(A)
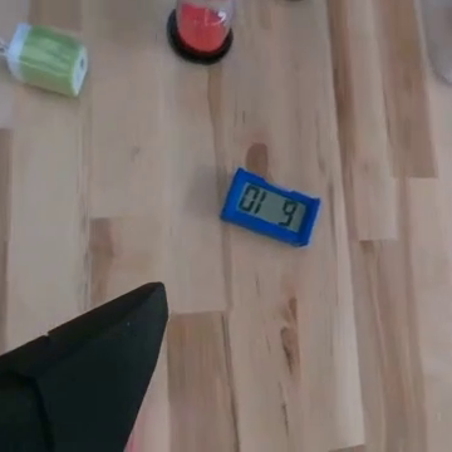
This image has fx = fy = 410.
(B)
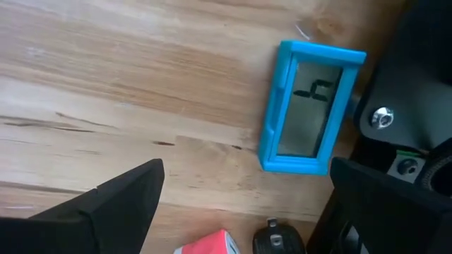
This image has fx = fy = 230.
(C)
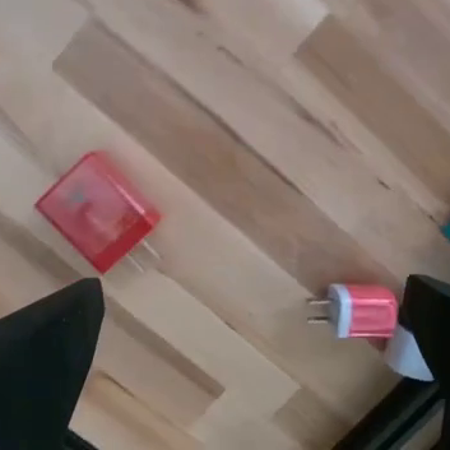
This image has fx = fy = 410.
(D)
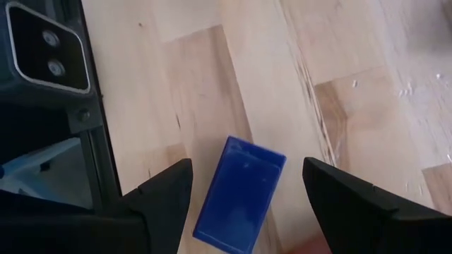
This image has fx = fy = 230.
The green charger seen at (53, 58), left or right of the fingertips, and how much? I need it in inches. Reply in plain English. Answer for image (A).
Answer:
The lateral offset of the green charger seen at (53, 58) from the gripper fingertips is 5.8 inches left.
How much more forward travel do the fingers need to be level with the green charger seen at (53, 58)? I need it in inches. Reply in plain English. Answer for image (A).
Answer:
The along-axis distance from the fingertips to the green charger seen at (53, 58) works out to 6.2 inches.
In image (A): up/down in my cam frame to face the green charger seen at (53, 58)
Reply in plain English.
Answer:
To point straight at the green charger seen at (53, 58), the robot's hand shifts in its camera picture up.
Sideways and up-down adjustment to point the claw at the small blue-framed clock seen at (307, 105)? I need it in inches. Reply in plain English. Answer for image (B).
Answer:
The planar move that aligns the end effector with the small blue-framed clock seen at (307, 105) is 1.1 inches right and 1.0 inches up.
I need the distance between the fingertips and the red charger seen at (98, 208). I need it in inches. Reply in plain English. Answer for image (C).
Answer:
Measured at the fingertips, my distance to the red charger seen at (98, 208) is 5.7 inches.
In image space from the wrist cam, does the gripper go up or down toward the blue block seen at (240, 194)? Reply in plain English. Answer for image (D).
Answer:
Pointing the TCP at the blue block seen at (240, 194) means moving it in the image down.
